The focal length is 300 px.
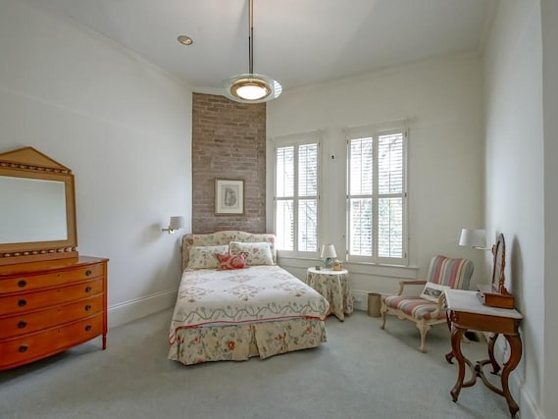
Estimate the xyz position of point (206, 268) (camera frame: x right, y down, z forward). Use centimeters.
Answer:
(-102, 83, 422)

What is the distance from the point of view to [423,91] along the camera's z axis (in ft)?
13.1

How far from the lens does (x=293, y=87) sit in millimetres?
4876

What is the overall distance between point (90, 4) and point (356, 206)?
3.92 meters

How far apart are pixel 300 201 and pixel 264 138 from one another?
50.7 inches

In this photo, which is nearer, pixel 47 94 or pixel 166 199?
pixel 47 94

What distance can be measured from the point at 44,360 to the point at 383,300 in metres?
3.62

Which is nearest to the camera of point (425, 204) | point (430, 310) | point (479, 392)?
point (479, 392)

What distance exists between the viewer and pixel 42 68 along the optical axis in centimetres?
307

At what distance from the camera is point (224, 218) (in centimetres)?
503

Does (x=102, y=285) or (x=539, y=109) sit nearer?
(x=539, y=109)

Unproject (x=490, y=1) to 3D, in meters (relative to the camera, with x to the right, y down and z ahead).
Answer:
(2.06, -2.02, 2.87)

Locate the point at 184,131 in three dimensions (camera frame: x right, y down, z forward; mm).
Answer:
(-1507, -1242, 4784)

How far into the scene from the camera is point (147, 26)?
132 inches

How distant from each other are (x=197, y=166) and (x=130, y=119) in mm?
1239

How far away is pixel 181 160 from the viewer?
186 inches

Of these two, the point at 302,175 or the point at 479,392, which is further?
the point at 302,175

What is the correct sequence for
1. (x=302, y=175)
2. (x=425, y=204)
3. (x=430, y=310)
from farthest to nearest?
(x=302, y=175)
(x=425, y=204)
(x=430, y=310)

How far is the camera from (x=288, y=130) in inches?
195

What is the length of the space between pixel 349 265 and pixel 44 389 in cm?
363

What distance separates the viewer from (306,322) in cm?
303

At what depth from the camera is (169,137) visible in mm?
4524

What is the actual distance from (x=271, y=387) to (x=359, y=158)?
324cm
